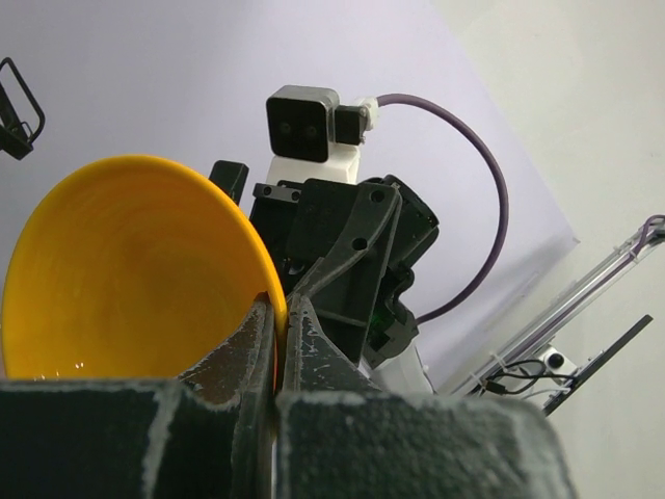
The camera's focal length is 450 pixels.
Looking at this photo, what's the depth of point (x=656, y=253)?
Depth: 103.8 centimetres.
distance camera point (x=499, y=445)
The camera is 3.2 centimetres from point (x=499, y=445).
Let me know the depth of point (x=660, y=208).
Somewhere near 100.4 centimetres.
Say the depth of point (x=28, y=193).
It's roughly 68.8 centimetres from the lens.
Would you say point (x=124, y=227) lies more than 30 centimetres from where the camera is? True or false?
False.
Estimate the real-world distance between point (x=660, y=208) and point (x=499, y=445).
Estimated: 119.9 centimetres.
